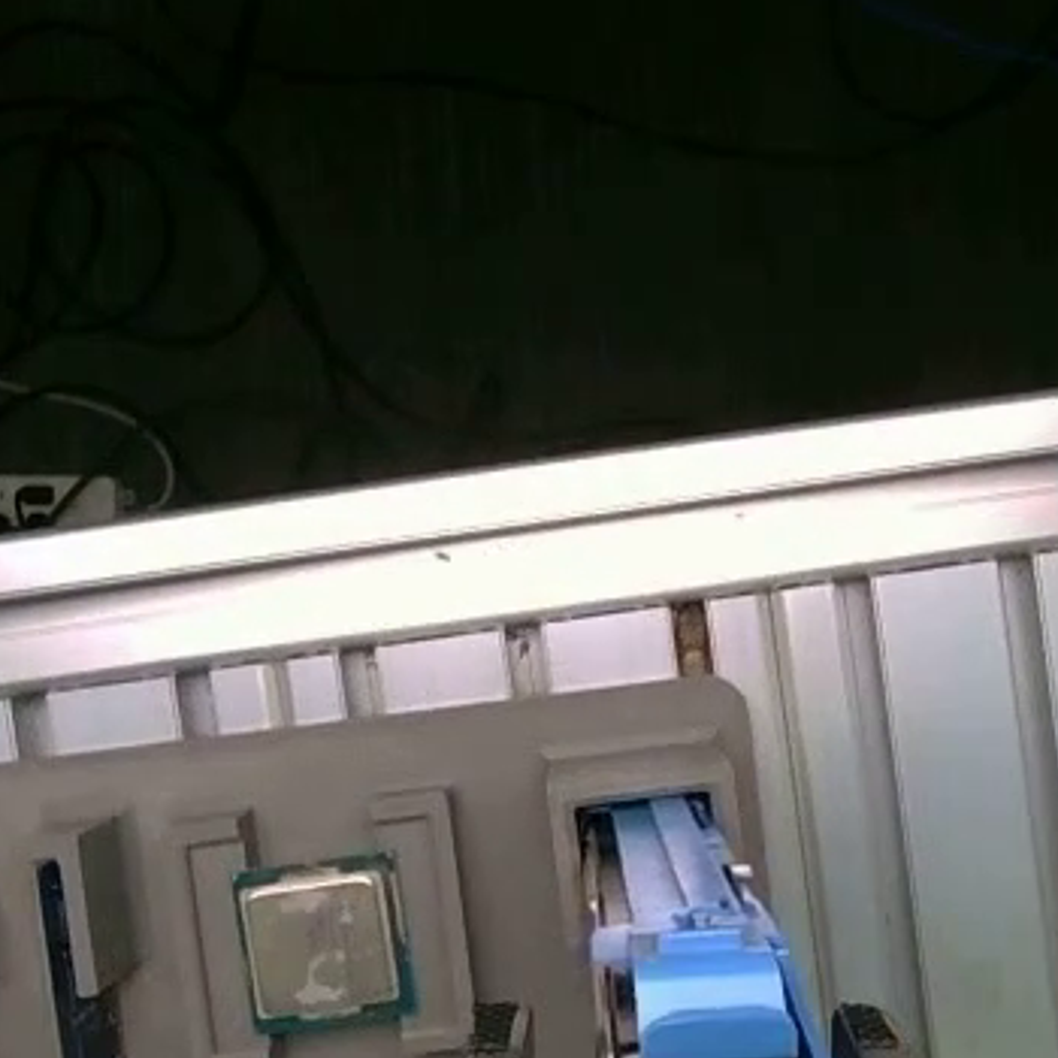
The real-world width of the square processor chip seen at (321, 923) is close to 3.4 centimetres.
